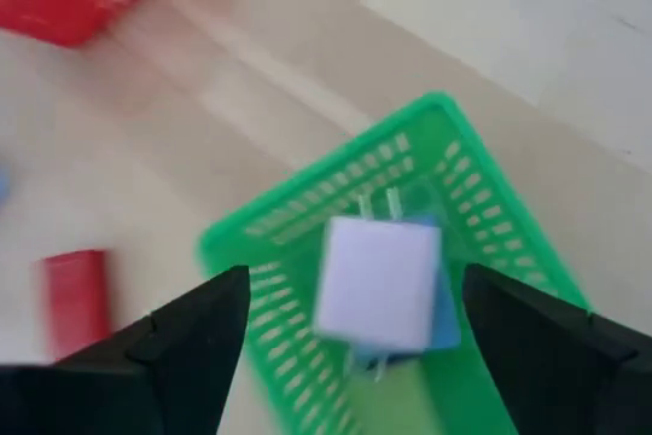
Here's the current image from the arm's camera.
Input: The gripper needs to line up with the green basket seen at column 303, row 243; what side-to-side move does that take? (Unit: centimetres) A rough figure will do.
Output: About 2 cm left, I think.
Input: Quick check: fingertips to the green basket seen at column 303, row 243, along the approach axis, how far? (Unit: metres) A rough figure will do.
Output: Approx. 0.08 m.
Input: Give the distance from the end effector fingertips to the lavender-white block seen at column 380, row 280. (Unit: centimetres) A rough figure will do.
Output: approx 3 cm
